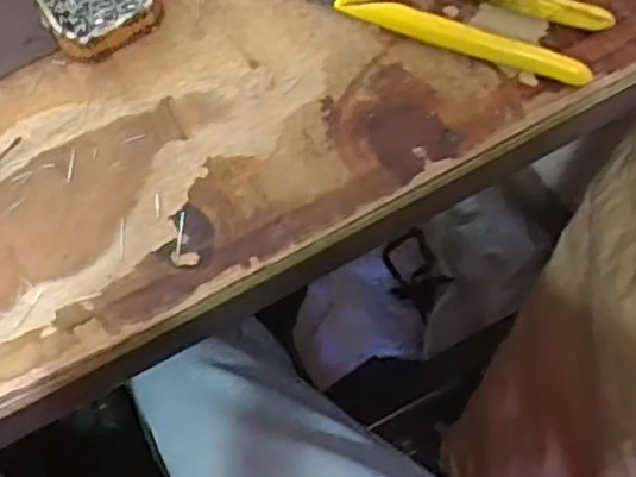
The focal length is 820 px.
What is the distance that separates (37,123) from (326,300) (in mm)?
828

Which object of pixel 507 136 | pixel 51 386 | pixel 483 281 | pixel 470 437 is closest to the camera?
pixel 51 386

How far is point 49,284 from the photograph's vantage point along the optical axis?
38.5 cm

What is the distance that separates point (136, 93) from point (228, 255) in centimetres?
11.0

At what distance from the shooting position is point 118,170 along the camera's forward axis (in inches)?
16.18

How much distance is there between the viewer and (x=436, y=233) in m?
1.320

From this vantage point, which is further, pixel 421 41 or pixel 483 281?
pixel 483 281

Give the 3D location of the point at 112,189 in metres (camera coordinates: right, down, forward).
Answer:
(-0.104, -0.025, 0.405)

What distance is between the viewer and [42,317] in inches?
14.87

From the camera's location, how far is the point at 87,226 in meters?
0.397

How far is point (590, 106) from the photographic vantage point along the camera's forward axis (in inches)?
16.63

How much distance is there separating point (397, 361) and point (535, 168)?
1.071 ft

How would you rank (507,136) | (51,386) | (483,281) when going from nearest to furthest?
(51,386), (507,136), (483,281)

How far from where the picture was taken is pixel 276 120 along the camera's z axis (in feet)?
1.369

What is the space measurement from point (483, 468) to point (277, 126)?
692 millimetres

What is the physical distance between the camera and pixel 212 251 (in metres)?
0.387

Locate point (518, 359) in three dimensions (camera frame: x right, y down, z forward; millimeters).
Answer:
(205, 124, 860)

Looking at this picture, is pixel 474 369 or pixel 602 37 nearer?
pixel 602 37

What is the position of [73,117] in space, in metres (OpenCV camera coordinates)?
(-0.130, -0.064, 0.424)

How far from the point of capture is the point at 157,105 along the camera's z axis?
0.427 m

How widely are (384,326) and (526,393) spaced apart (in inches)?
13.31

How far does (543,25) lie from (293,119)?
14.0 centimetres
